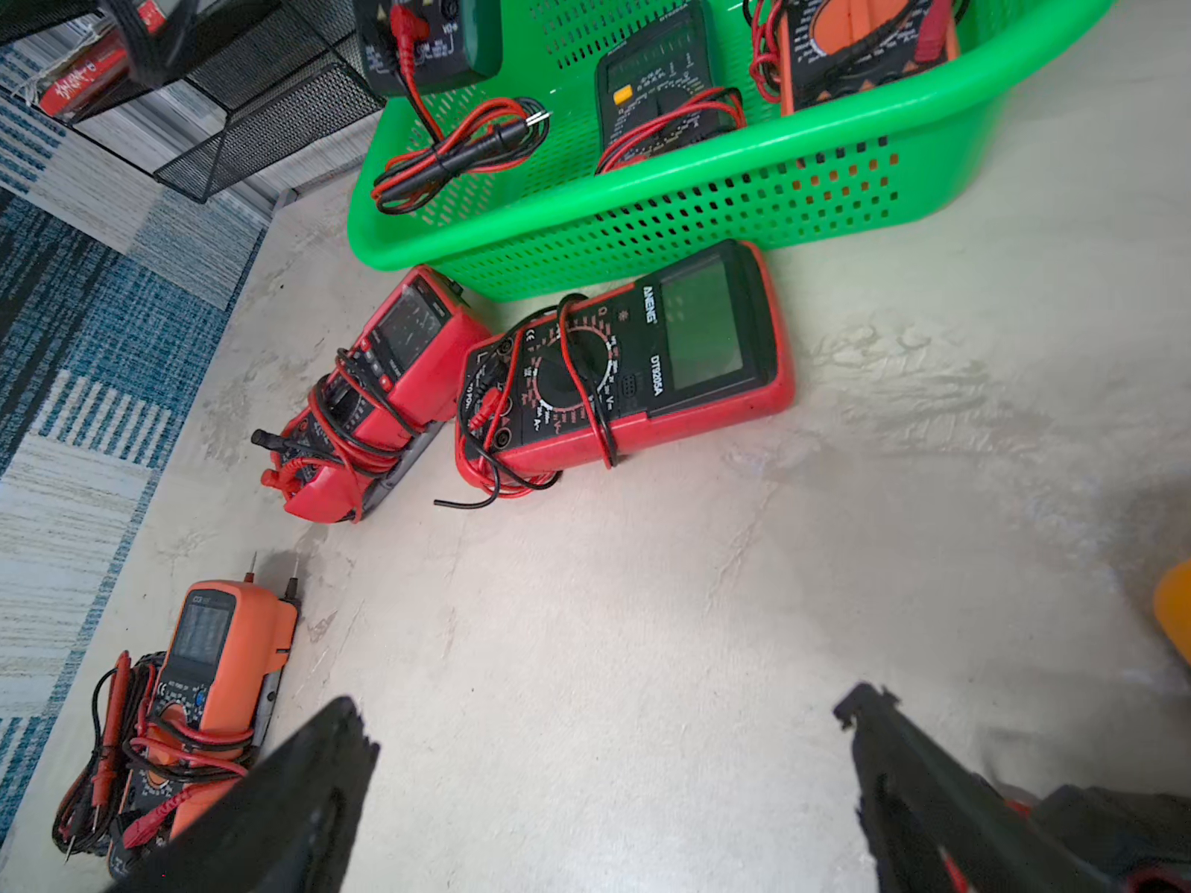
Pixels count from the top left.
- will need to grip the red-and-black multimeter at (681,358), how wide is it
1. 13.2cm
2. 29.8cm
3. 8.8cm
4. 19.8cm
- 3
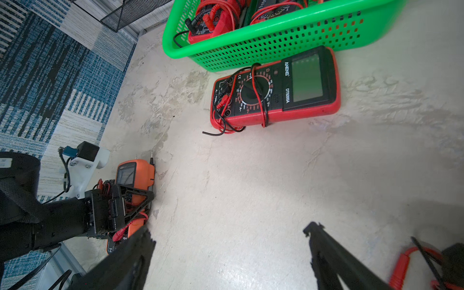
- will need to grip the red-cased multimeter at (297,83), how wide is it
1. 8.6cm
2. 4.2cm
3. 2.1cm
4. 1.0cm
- 1
